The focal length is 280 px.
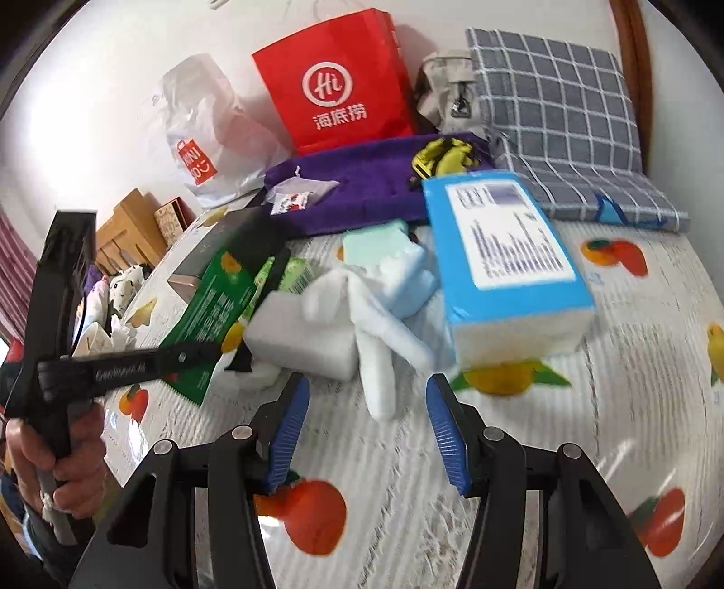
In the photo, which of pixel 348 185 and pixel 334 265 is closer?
pixel 334 265

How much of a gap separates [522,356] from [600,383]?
64 mm

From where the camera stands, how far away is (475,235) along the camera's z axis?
0.165 metres

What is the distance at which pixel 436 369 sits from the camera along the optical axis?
179 mm

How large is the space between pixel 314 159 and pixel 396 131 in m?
0.151

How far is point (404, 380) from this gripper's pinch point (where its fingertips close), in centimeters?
5.7

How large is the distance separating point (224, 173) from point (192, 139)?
101 mm

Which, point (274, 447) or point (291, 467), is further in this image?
point (291, 467)

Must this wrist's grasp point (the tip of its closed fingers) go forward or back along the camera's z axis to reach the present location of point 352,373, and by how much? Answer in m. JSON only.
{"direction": "forward", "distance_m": 0.056}

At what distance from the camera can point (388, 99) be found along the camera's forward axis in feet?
1.160

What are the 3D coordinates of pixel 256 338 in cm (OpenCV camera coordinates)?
(-8.1, 2.2, 19.0)

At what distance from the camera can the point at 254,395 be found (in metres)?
0.203

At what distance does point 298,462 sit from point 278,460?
0.355 ft

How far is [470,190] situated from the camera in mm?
196

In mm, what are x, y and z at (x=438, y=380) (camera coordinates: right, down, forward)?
(29, 30, 109)

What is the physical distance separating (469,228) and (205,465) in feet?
0.612

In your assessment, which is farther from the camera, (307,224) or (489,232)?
(307,224)

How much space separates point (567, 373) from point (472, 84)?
41.0cm

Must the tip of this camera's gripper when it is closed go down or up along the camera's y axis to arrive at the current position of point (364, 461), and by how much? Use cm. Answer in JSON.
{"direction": "down", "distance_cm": 5.7}

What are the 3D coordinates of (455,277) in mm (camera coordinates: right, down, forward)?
(49, -17, 151)

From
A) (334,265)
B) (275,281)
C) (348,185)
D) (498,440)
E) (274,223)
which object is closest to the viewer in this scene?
(498,440)

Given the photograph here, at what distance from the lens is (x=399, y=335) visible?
168mm

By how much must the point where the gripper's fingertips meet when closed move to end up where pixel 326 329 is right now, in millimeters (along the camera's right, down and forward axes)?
(-28, -23, 53)

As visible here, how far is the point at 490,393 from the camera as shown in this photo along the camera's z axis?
0.515ft

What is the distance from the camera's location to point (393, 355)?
0.194 metres

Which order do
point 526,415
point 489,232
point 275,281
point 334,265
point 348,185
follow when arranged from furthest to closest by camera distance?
1. point 348,185
2. point 334,265
3. point 275,281
4. point 489,232
5. point 526,415

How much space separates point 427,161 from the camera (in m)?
0.338
